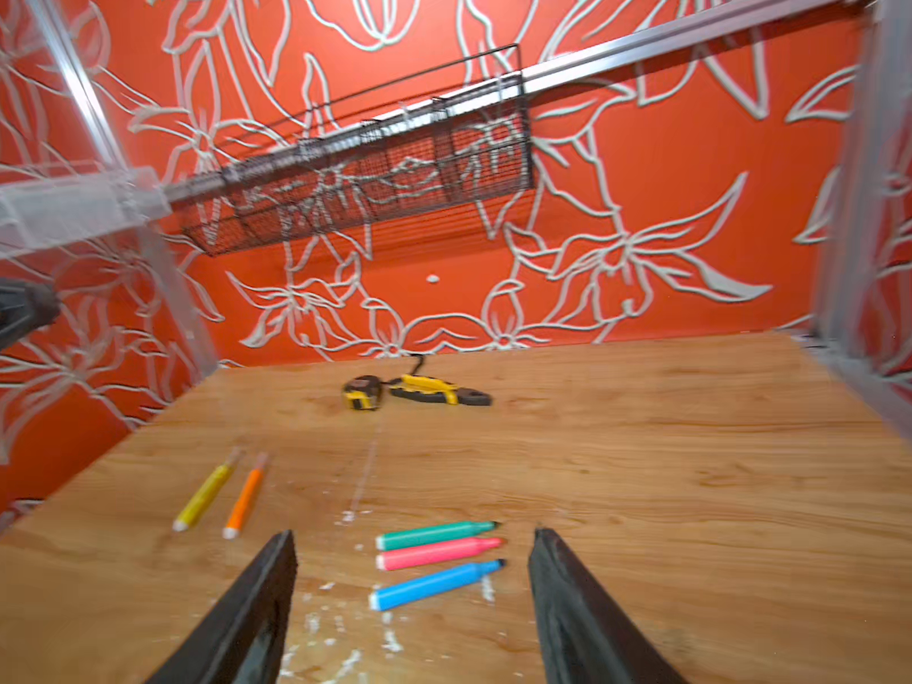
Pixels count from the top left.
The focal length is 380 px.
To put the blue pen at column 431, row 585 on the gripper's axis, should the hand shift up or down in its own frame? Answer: Down.
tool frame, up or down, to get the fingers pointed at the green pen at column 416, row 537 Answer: Down.
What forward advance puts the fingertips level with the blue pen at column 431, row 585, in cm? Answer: Approx. 14.5 cm.
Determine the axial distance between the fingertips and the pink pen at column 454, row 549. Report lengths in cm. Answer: Approx. 17.5 cm.
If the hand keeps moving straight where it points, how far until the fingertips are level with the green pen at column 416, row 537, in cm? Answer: Approx. 19.4 cm.
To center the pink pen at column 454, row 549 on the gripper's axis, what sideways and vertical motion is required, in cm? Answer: 4.2 cm right and 25.0 cm down.
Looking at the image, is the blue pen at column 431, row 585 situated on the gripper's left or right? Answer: Right.
